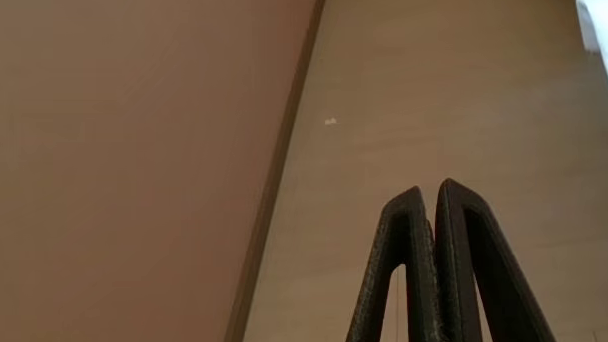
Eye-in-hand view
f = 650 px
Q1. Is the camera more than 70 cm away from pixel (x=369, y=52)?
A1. Yes.

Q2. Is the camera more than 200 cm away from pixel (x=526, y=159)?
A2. No.

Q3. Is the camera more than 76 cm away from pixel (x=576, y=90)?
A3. Yes.

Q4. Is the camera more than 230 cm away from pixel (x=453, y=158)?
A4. No.

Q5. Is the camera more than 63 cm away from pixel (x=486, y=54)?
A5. Yes.

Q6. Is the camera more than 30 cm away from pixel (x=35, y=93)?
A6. Yes.

